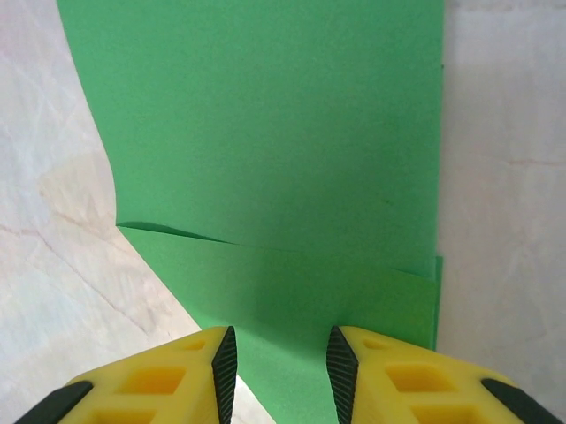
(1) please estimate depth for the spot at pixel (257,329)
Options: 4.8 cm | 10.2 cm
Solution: 10.2 cm
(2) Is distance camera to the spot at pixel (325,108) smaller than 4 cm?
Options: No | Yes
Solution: No
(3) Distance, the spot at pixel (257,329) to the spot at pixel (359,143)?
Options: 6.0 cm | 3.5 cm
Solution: 6.0 cm
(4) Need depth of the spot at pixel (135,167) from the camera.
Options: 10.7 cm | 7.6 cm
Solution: 10.7 cm
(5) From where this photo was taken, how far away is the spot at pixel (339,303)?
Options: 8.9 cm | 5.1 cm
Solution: 8.9 cm
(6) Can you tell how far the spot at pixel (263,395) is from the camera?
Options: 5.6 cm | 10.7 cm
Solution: 10.7 cm
